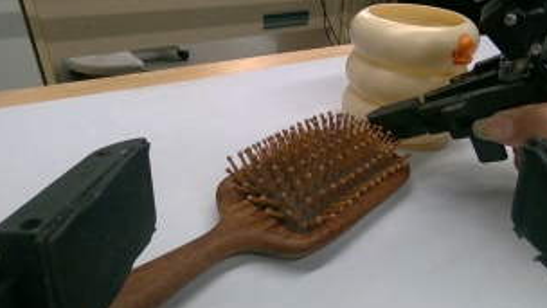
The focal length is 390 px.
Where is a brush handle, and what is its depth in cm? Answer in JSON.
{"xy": [161, 278], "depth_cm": 18.4}
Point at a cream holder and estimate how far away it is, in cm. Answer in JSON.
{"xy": [414, 42], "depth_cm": 27.9}
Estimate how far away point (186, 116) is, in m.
0.354
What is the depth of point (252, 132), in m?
0.335
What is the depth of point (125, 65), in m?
1.804
